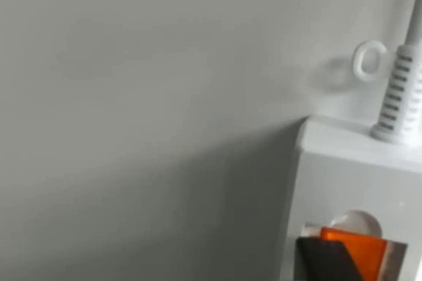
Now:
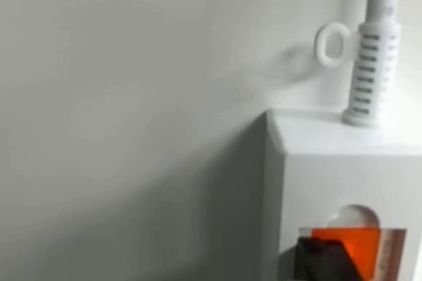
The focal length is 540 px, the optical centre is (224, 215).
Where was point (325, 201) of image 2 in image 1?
[334, 203]
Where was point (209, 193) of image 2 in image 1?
[241, 181]
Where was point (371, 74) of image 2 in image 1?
[400, 93]
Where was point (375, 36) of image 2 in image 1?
[409, 58]
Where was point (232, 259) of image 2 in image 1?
[252, 248]
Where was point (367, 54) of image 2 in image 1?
[400, 74]
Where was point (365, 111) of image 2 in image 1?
[390, 127]
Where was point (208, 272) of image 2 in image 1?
[228, 255]
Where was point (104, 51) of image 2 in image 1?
[170, 36]
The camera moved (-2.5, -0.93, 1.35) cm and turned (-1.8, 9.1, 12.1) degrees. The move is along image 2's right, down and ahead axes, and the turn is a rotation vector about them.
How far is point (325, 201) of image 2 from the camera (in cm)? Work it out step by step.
Same point in image 1: (334, 203)
Lens distortion: small
Without the rotation = (334, 203) rotated by (1.8, -9.1, -12.1) degrees = (241, 173)
Disparity in x = 241 − 325 = -84 px
Pixels from centre = 241 − 224 = 17 px
Depth = (focal length × move right − pixels from centre × move ahead) ÷ disparity = (540 × (-2.5) − 17 × 1.35) ÷ (-84) = (-1350 − 22.95) ÷ (-84) = -1372.95 ÷ (-84) = 16.3 cm
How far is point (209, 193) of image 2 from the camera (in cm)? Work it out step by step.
Same point in image 1: (241, 181)
Lens distortion: small
Without the rotation = (241, 181) rotated by (1.8, -9.1, -12.1) degrees = (146, 170)
Disparity in x = 146 − 209 = -63 px
Pixels from centre = 146 − 224 = -78 px
Depth = (focal length × move right − pixels from centre × move ahead) ÷ disparity = (540 × (-2.5) − (-78) × 1.35) ÷ (-63) = (-1350 − (-105.3)) ÷ (-63) = -1244.7 ÷ (-63) = 19.8 cm
